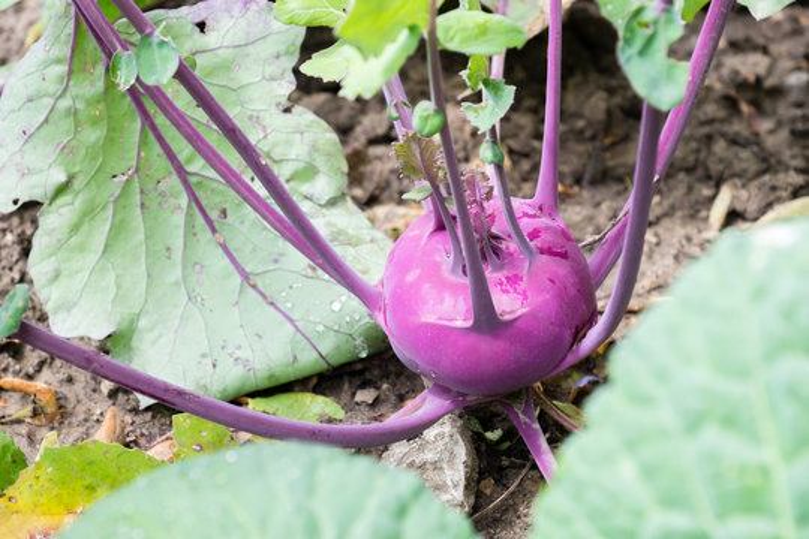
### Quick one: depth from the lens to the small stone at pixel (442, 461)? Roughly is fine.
22 inches

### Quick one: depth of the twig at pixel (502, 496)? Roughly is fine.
22 inches

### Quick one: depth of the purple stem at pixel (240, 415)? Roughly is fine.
20 inches

